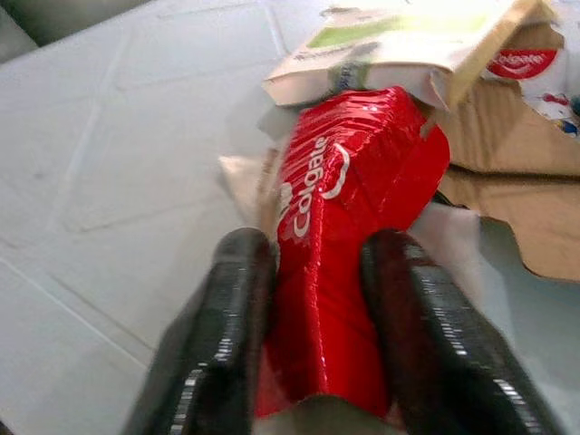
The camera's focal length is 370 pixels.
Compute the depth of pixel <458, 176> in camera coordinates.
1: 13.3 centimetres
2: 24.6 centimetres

1

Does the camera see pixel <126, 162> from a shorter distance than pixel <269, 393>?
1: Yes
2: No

2

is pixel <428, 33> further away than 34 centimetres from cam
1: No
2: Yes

1

